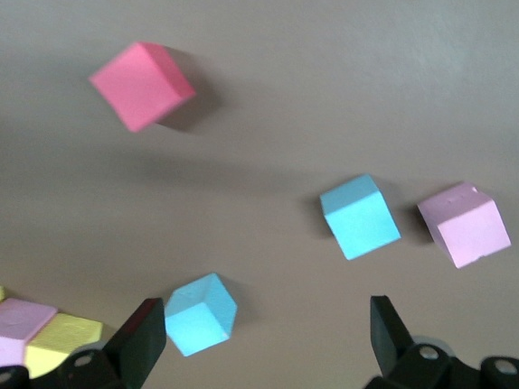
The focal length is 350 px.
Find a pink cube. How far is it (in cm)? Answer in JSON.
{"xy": [463, 226], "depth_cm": 35.7}
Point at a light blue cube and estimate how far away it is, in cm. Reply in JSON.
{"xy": [360, 215], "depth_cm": 35.5}
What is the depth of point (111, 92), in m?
0.320
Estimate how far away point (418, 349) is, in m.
0.106
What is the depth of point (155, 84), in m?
0.317
